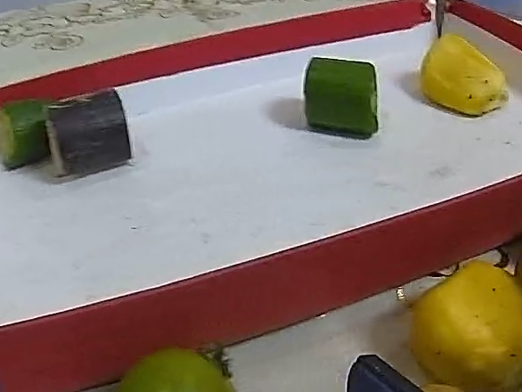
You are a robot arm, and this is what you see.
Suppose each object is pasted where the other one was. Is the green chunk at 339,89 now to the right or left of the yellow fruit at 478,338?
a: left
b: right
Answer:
b
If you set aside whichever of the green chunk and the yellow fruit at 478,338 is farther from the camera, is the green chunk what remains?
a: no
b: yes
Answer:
a
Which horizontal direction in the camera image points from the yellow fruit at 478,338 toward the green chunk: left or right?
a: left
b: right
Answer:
a
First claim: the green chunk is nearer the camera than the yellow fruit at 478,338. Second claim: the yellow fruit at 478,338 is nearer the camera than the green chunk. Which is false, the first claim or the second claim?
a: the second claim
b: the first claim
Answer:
b
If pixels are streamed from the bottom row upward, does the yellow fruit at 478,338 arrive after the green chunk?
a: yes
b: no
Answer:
b
